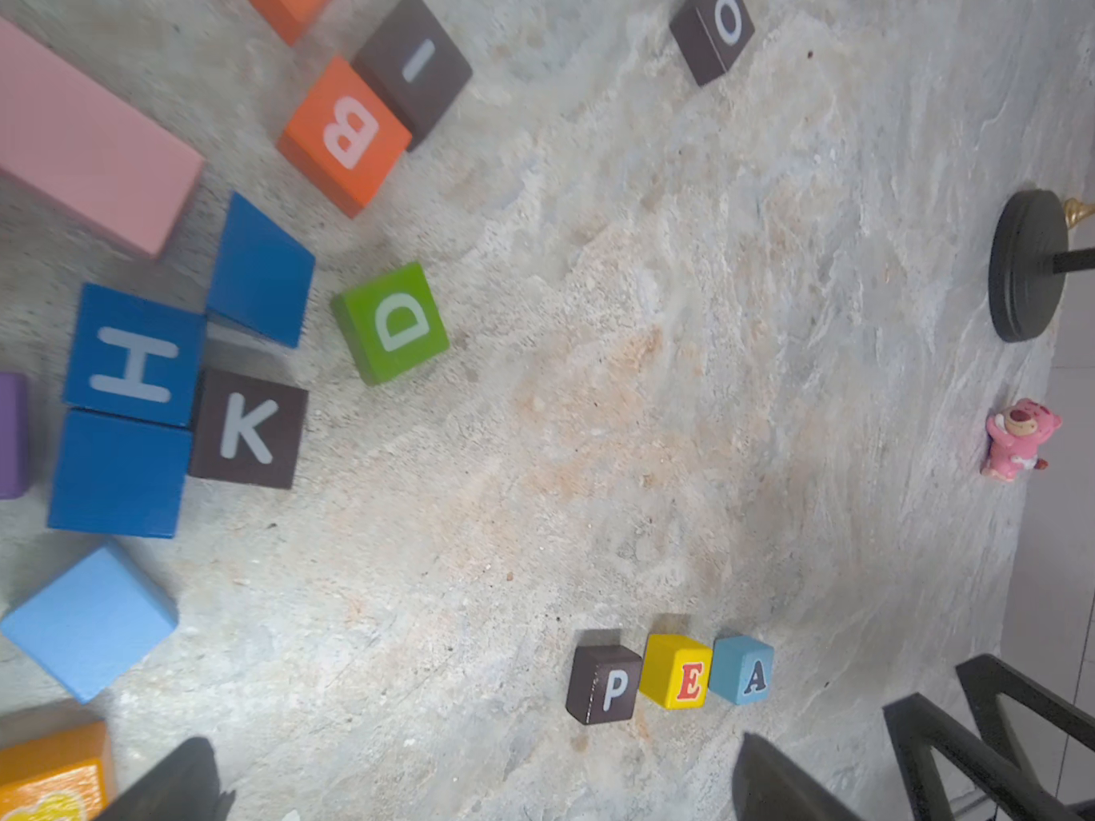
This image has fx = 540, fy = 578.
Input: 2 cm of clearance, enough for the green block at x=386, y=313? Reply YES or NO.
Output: NO.
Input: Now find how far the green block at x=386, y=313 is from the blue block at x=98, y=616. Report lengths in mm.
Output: The distance is about 112 mm.
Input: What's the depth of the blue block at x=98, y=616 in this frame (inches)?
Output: Close to 5.6 in.
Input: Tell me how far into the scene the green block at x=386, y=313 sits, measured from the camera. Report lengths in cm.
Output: I'd say 17.1 cm.
